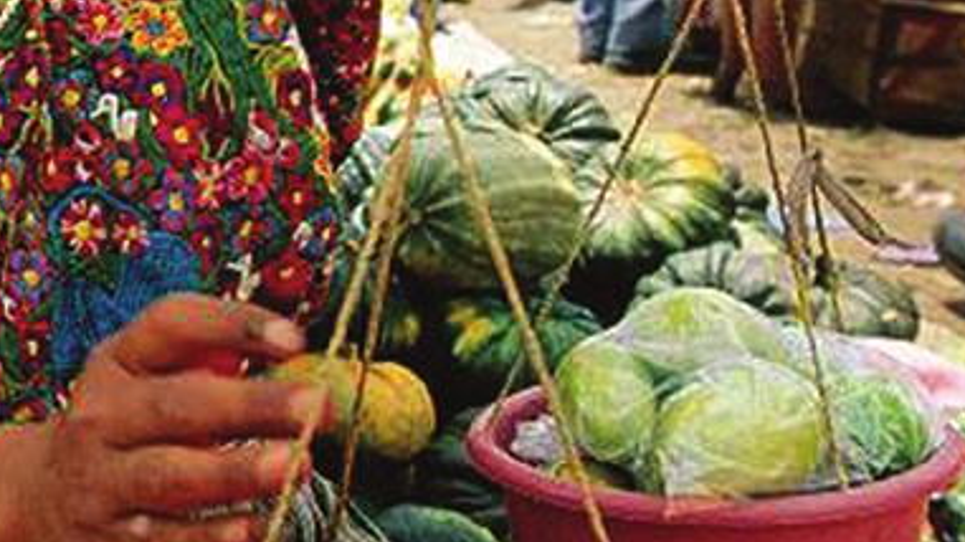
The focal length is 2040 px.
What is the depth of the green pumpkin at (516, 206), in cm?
265.6
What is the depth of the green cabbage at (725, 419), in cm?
156.3
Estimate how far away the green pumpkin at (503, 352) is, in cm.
255.9
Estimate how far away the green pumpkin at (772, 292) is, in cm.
283.6
